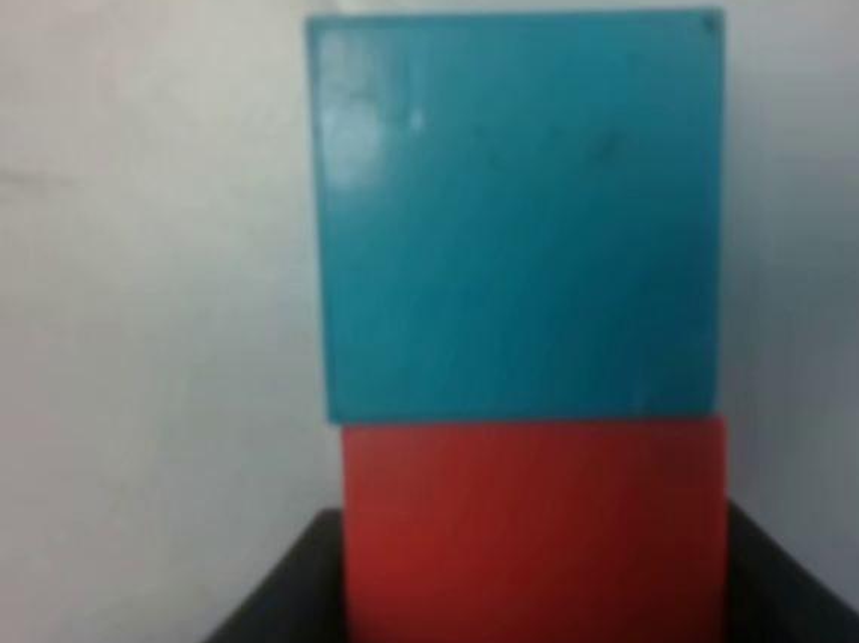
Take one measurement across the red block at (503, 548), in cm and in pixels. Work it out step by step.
Real size ≈ 4.2 cm
Edge pixels: (344, 548), (725, 548)
Apparent size = 725 - 344 = 381 px
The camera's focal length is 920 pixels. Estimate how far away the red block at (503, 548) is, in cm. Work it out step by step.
Distance from the camera = focal length * real size / apparent size = 920 * 4.2 / 381 = 10.1 cm
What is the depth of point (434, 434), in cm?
9.9
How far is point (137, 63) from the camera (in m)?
0.12
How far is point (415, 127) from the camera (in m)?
0.09
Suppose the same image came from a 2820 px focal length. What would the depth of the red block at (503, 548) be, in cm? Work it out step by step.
Distance from the camera = focal length * real size / apparent size = 2820 * 4.2 / 381 = 31.1 cm
